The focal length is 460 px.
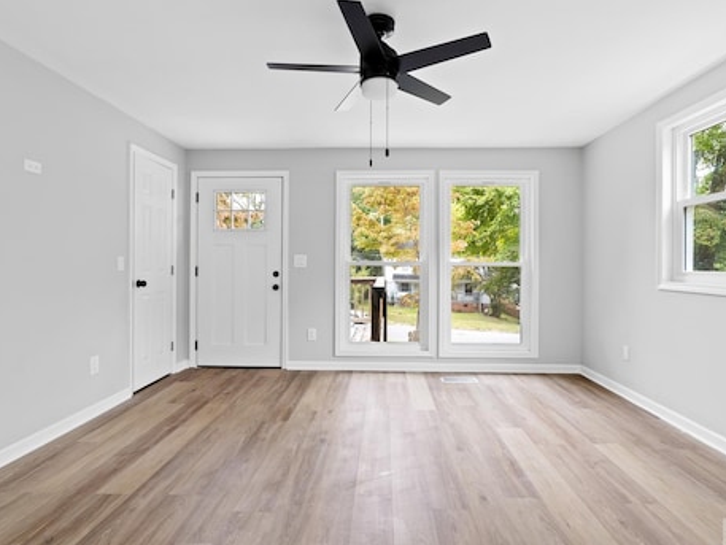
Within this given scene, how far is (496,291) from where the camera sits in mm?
4922

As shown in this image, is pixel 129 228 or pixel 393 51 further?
pixel 129 228

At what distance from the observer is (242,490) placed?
231 cm

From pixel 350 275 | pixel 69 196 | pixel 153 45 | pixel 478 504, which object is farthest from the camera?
pixel 350 275

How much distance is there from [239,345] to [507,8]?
13.2ft

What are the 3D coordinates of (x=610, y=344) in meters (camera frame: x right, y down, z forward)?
(2.31, 0.67, 4.20)

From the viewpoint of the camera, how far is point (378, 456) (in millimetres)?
2699

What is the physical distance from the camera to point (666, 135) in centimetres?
334

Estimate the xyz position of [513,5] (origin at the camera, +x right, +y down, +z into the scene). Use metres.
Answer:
(0.75, -1.32, 2.24)

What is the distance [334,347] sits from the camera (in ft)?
16.2

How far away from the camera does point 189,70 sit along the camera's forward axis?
3039mm

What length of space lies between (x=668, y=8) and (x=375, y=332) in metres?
3.71

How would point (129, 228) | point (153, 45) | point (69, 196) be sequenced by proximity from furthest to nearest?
point (129, 228)
point (69, 196)
point (153, 45)

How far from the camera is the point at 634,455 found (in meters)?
2.68

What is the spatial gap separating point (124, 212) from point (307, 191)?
1791 mm

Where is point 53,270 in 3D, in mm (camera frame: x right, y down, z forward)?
(-2008, -10, 3053)

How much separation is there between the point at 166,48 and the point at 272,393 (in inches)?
109

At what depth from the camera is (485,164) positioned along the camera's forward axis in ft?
15.9

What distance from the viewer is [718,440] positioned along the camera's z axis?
274 cm

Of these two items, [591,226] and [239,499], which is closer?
[239,499]

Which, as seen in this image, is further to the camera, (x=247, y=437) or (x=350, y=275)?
(x=350, y=275)

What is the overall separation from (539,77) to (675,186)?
1348mm

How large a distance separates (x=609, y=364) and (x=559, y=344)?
634 millimetres
